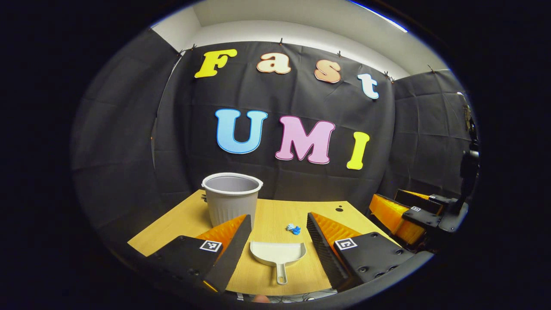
Is the garbage bin at (231,198) or is the surface at (343,96) the farther one from the camera?
A) the garbage bin at (231,198)
B) the surface at (343,96)
B) the surface at (343,96)
I'd like to know the distance between the garbage bin at (231,198) and the worktop at (172,226).
A) 20.3 cm
B) 116.5 cm
C) 65.1 cm
D) 36.3 cm
D) 36.3 cm
What's the distance from my viewpoint to the worktop at (172,226)?
A) 64.4 cm
B) 102.6 cm
C) 40.4 cm
C) 40.4 cm
So which is further, the dustpan at (278,253) or the surface at (216,145)?
A) the dustpan at (278,253)
B) the surface at (216,145)
B) the surface at (216,145)
depth from camera for the surface at (289,157)
A) 43.1 cm
B) 21.0 cm
C) 88.4 cm
D) 10.2 cm
C) 88.4 cm
Depth of the surface at (232,202) from the viewer?
A) 19.9 cm
B) 91.5 cm
C) 9.3 cm
D) 42.6 cm
D) 42.6 cm
